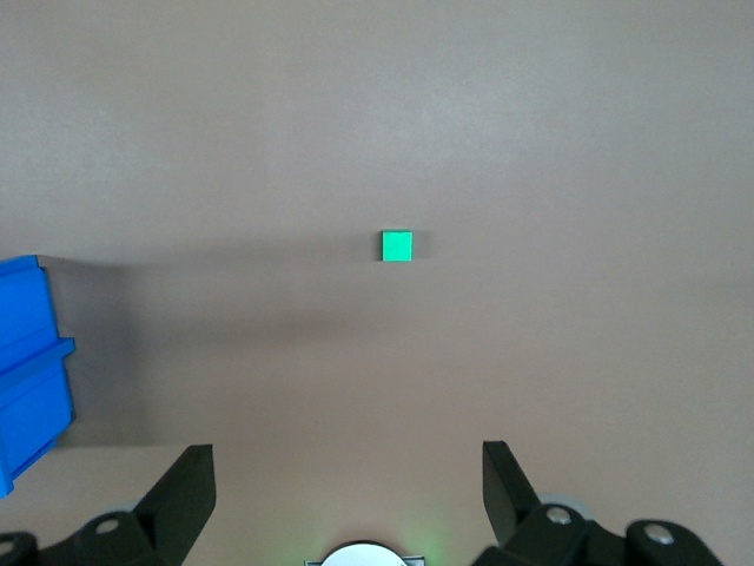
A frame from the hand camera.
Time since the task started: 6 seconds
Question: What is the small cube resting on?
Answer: The small cube is resting on a plain greyish surface.

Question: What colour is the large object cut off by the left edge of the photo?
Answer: Blue

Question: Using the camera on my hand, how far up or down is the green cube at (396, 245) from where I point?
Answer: Up by 6.1 cm.

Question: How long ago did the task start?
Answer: 6 seconds

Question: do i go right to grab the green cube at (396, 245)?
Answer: Yes.

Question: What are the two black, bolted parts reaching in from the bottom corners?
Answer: The gripper's fingers

